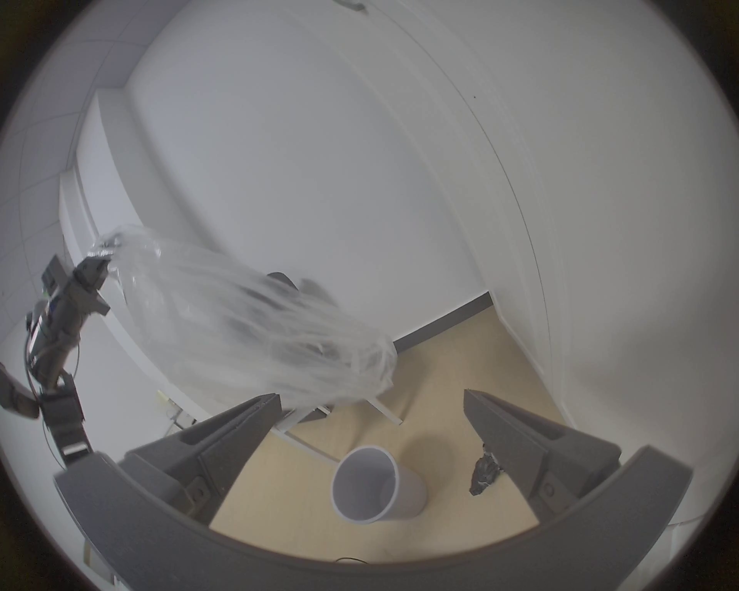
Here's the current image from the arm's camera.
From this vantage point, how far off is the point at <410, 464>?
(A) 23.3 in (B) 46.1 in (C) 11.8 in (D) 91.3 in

(A)

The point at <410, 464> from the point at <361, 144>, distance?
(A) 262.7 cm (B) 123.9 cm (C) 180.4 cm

(B)

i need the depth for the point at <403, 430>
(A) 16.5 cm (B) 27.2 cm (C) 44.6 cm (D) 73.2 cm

(D)

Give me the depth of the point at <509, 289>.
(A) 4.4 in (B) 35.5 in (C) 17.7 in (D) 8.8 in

(C)

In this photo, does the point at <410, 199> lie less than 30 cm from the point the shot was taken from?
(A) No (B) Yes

(A)

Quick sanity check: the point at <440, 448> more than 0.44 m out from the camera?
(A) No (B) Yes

(B)

